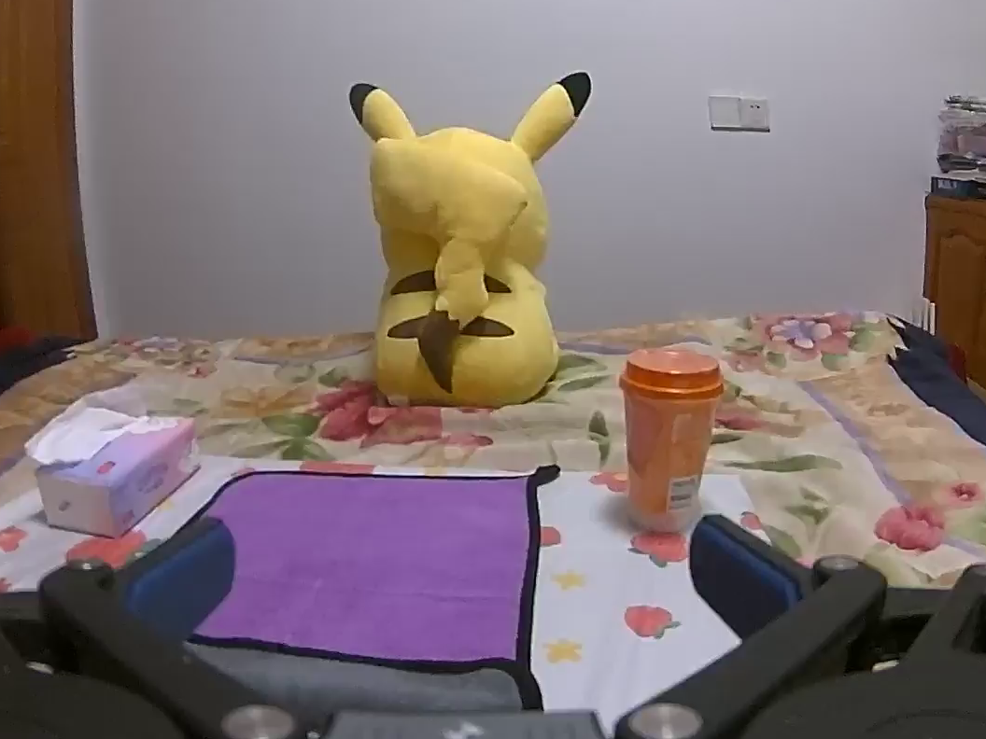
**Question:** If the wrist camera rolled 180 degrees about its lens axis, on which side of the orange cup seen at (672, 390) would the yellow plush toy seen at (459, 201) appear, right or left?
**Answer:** Right

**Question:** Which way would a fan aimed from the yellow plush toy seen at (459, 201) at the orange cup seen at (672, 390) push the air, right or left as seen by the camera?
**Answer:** Right

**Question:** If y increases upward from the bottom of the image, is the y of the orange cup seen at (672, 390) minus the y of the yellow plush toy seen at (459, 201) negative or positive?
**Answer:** Negative

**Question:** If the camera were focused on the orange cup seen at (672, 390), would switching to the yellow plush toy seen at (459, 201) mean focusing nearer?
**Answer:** No

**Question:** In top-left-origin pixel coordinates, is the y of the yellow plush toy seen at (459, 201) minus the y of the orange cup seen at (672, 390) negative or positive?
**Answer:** Negative

